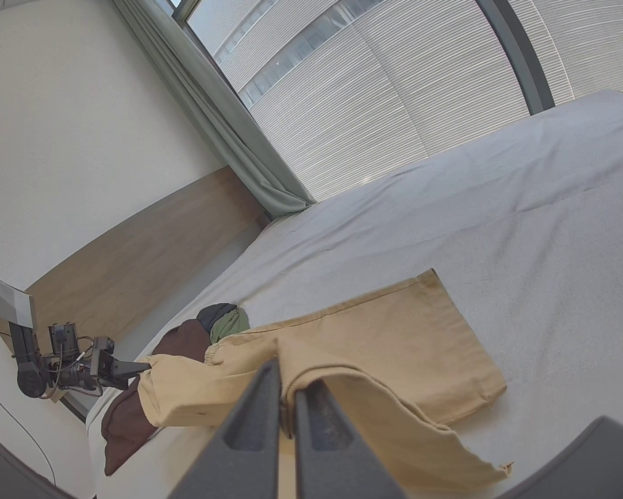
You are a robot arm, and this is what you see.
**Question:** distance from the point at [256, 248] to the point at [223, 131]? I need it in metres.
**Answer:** It comes to 0.692 metres.

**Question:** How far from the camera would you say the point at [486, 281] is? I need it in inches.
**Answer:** That's 11.4 inches.

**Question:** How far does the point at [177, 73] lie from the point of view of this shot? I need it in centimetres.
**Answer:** Looks like 98.6 centimetres.

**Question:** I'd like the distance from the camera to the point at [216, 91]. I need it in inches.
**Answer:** Maybe 40.1 inches.

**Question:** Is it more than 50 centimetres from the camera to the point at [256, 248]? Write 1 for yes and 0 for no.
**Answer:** 1

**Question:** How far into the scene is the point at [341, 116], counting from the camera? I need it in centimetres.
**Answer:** Somewhere near 107.9 centimetres.

